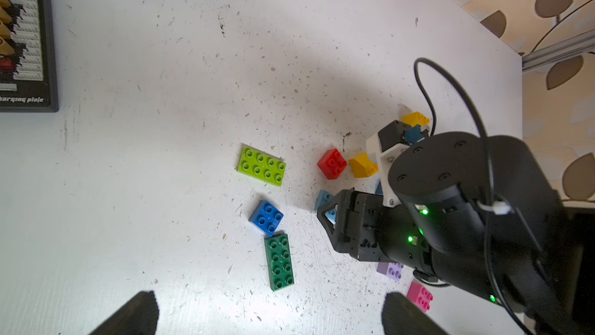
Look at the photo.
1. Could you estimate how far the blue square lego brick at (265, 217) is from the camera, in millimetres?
The depth is 298 millimetres.
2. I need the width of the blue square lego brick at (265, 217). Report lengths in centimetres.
3.6 centimetres wide.
